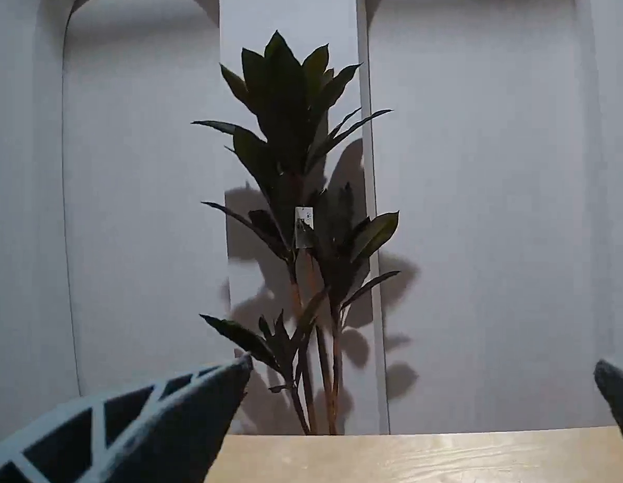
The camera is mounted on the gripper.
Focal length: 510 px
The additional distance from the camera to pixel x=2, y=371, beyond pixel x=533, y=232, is thirty-nine centimetres.
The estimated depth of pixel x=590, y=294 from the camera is one hundred sixty-eight centimetres.
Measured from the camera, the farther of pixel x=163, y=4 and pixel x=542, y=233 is pixel x=163, y=4.
